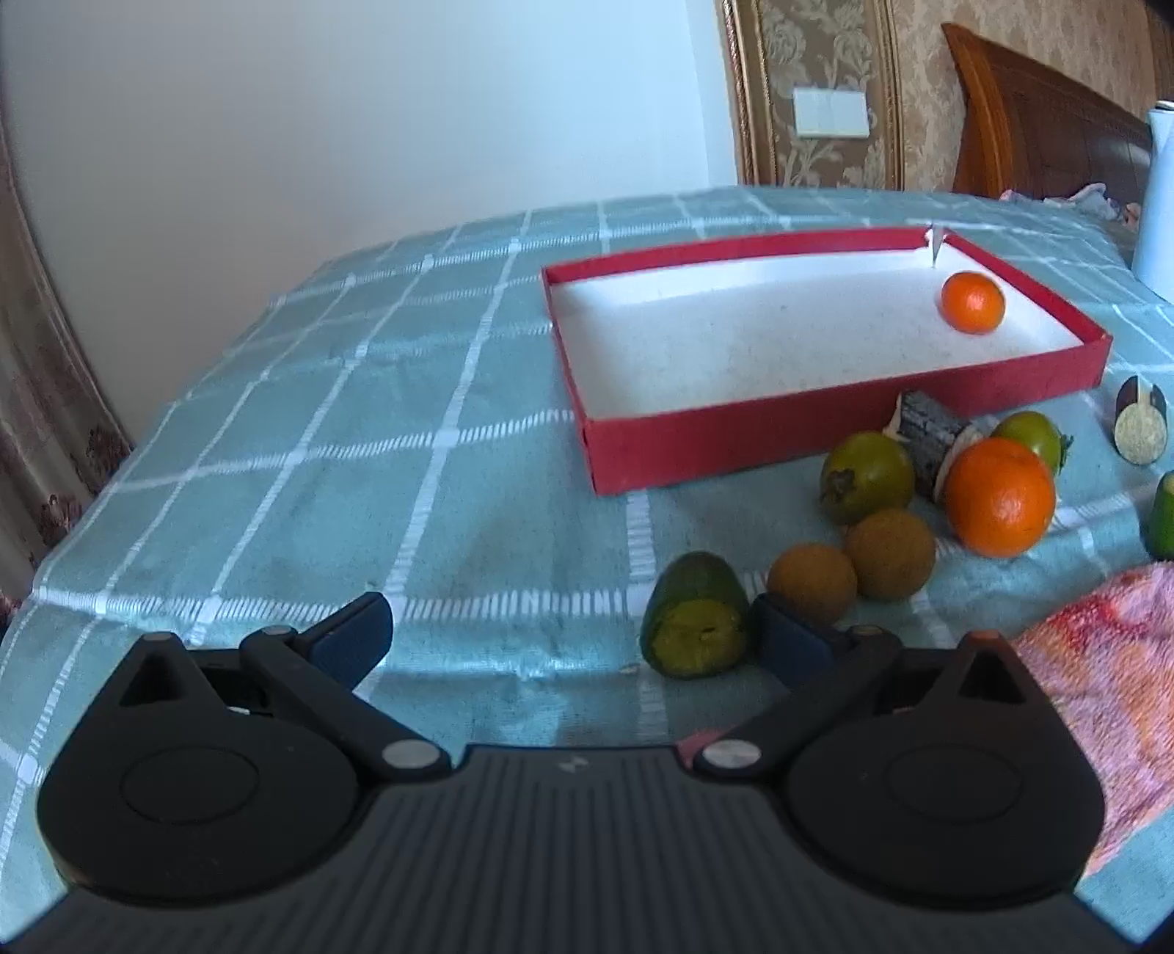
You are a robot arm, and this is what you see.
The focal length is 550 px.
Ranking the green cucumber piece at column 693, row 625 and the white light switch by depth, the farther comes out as the white light switch.
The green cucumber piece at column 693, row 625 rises 2.9 centimetres from the bed.
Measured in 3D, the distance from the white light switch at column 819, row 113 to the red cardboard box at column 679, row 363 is 80.9 centimetres.
